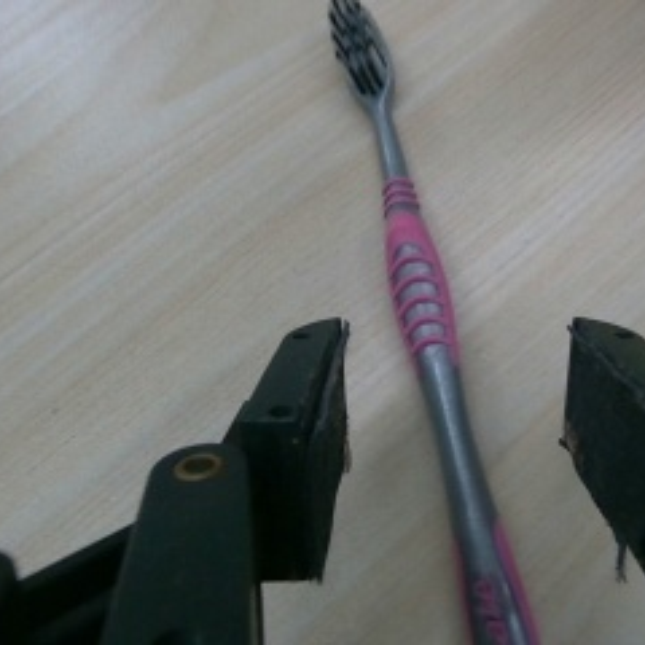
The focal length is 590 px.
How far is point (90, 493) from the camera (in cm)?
12.9
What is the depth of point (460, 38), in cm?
16.3
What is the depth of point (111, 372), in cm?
13.8
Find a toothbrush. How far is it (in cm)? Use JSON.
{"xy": [501, 619], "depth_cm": 11.3}
